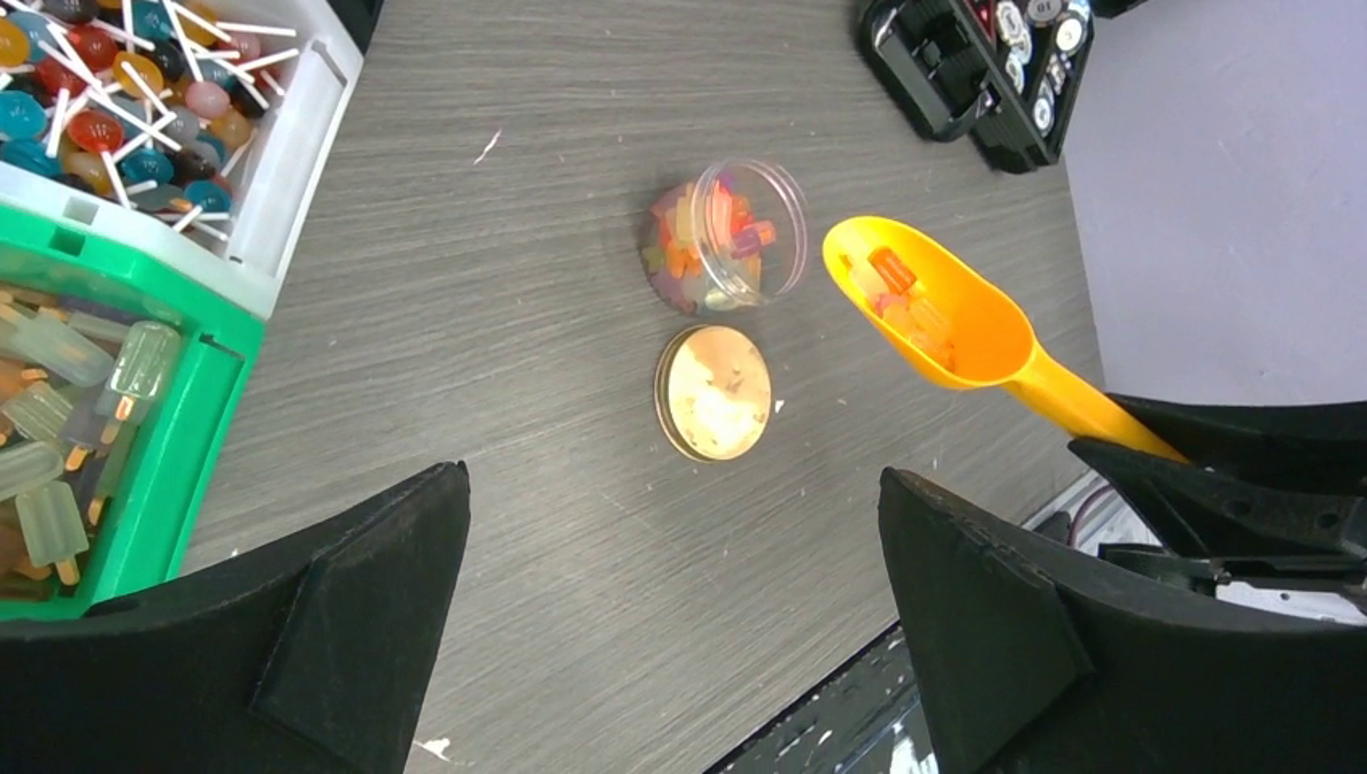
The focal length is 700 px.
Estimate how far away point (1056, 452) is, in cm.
70.7
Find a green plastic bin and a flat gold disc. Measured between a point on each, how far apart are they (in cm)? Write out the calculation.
Green plastic bin: at (202, 420), depth ≈ 24.5 cm
Flat gold disc: at (711, 394), depth ≈ 42.0 cm
Gap in the image plane ≈ 18.8 cm
Depth gap = 42.0 - 24.5 = 17.5 cm
Distance = √(gap in the image plane² + depth gap²) = √(18.8² + 17.5²) = 25.7 cm
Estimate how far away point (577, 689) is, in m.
0.367
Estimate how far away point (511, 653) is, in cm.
34.7
